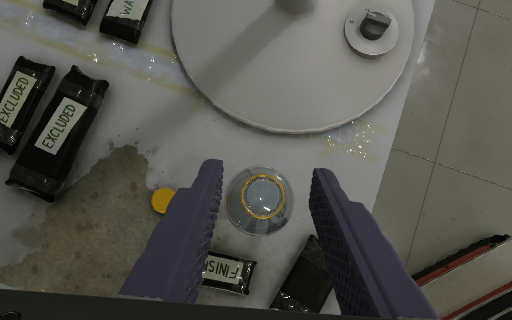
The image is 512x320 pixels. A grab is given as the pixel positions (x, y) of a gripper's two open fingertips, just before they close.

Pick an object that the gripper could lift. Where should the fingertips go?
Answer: [[37, 121], [95, 146]]

